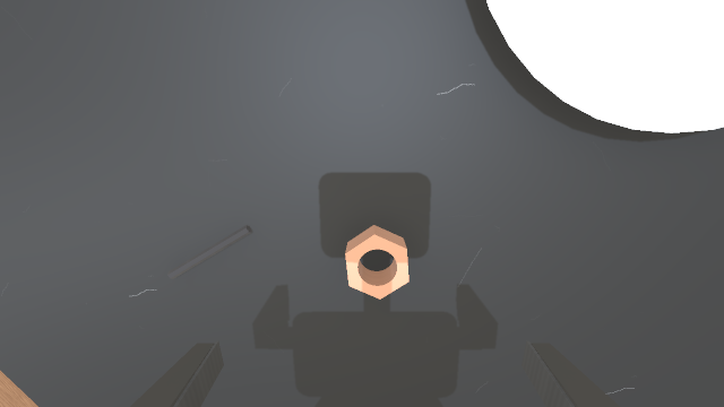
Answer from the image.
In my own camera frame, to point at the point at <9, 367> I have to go down.
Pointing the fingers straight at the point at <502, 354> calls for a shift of 84mm right and 73mm down.
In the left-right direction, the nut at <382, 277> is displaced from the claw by 8mm right.
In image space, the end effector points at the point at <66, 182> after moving up.
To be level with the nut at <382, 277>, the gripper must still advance 68mm.
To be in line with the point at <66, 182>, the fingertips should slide 171mm left.
